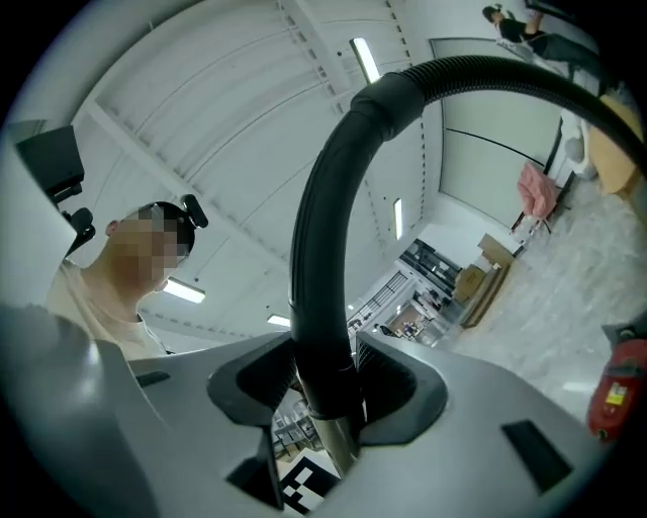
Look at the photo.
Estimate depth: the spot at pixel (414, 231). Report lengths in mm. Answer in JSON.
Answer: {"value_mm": 4373}
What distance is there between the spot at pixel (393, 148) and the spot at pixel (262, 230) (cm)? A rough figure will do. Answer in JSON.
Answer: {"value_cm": 255}
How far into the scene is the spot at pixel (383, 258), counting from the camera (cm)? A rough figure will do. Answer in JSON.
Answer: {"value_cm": 427}
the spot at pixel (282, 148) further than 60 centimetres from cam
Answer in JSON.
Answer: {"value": true}
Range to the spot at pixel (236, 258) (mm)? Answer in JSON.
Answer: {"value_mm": 1828}
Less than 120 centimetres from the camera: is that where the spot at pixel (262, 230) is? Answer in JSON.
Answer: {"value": false}
